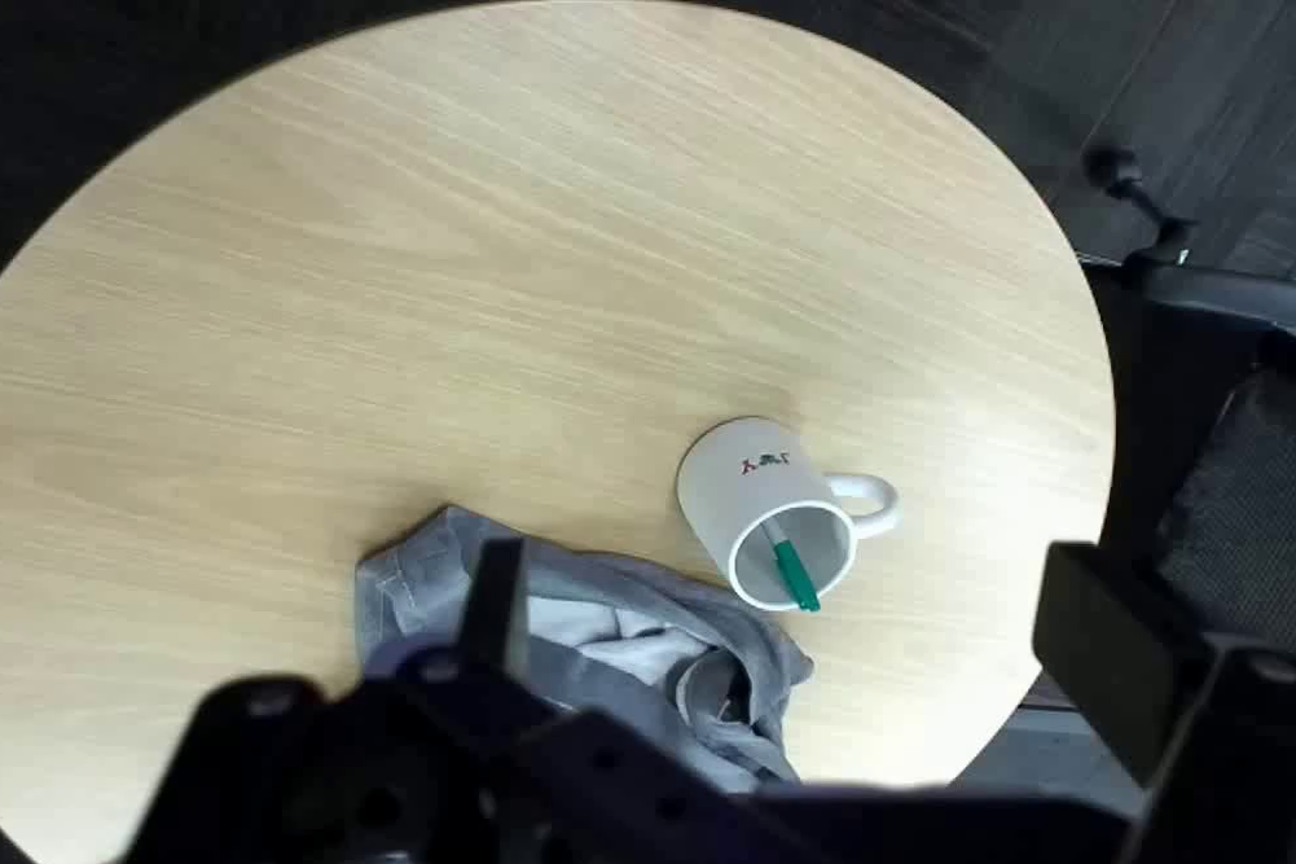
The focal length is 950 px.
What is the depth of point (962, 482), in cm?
75.9
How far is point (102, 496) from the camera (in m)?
0.595
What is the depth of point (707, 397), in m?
0.662
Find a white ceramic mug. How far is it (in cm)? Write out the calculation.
Pixel: (751, 481)
Edge pixels: (708, 433), (846, 571)
Span in the image = √((846 − 708)² + (571 − 433)²) = 195 px
Real span ≈ 13.1 cm
Depth = focal length × real span ÷ span in the image = 950 × 13.1 ÷ 195 = 63.8 cm
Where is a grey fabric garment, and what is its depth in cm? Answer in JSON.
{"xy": [653, 649], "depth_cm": 74.0}
